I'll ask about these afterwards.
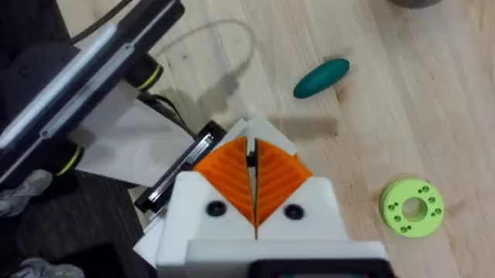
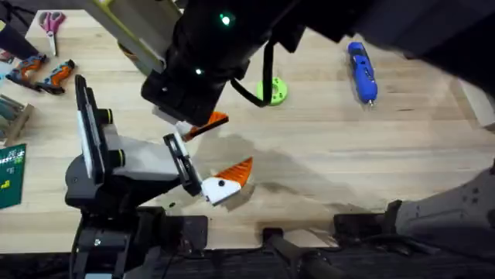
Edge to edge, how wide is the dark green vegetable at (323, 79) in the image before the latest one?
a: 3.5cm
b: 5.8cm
a
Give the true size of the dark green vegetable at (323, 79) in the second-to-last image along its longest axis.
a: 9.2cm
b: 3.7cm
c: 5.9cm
a
